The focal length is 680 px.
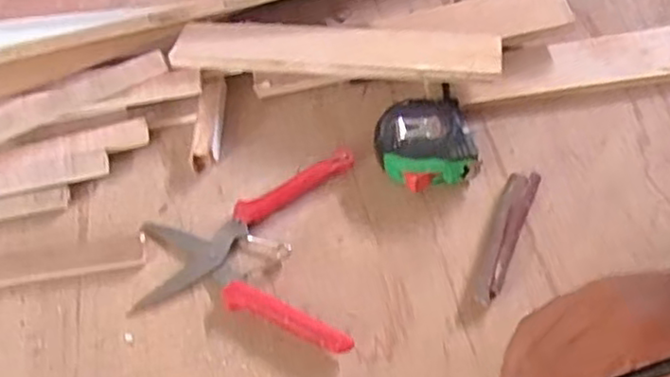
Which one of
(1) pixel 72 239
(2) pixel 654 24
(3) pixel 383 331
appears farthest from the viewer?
(2) pixel 654 24

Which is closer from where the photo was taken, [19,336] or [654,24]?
[19,336]

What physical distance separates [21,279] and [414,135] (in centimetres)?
31.0

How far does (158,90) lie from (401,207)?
22.0 cm

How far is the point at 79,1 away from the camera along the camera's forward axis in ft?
1.871

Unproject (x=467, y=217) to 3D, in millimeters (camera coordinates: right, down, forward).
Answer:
(99, 22, 507)

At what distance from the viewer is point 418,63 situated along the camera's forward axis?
1.720ft

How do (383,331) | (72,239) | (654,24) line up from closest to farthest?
(383,331) < (72,239) < (654,24)

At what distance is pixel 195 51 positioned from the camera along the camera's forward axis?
1.805 feet

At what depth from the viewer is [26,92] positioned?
561 millimetres

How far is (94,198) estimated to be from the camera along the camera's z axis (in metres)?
0.537

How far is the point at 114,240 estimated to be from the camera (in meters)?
0.514

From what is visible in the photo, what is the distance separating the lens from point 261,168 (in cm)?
54.2

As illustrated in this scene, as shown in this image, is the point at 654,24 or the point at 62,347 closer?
the point at 62,347

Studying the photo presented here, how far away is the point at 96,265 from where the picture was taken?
50.2 cm

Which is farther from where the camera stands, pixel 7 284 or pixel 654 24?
pixel 654 24

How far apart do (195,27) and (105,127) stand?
0.111 m

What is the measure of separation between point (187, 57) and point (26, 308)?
22.7cm

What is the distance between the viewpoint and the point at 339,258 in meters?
0.498

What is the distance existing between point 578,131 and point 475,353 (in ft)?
0.671

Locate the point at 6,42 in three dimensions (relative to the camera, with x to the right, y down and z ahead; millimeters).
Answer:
(-276, -123, 570)

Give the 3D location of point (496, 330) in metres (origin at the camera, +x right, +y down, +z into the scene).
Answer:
(0.110, 0.096, 0.462)

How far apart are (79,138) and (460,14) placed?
0.326m
